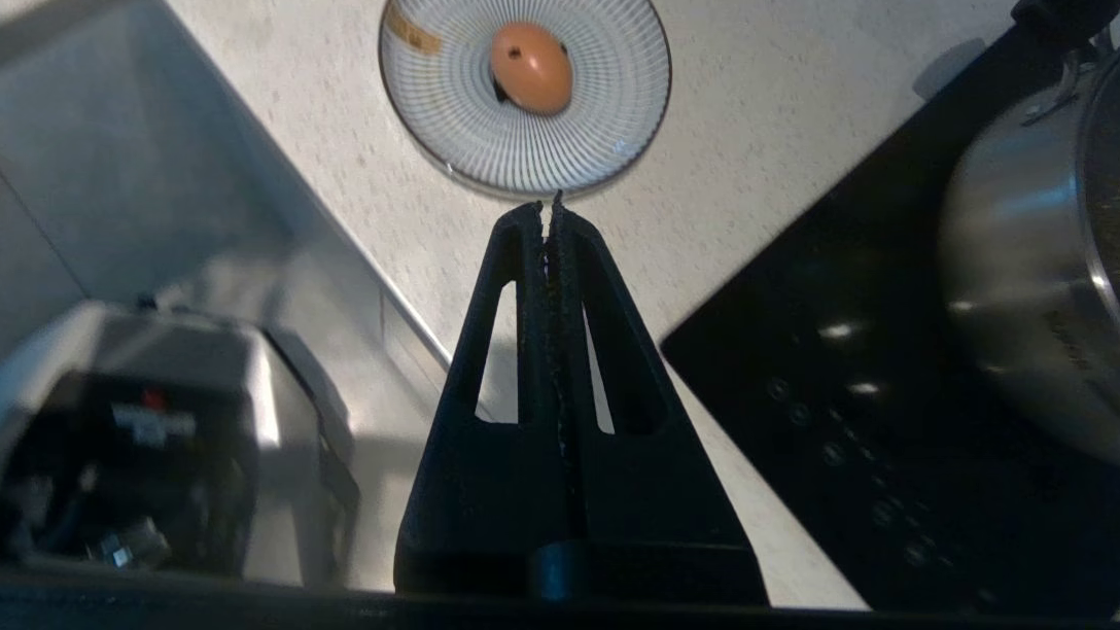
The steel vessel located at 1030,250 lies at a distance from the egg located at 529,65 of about 11.4 in.
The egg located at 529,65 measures 1.9 in across.
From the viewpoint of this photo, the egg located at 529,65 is 15.1 in away.
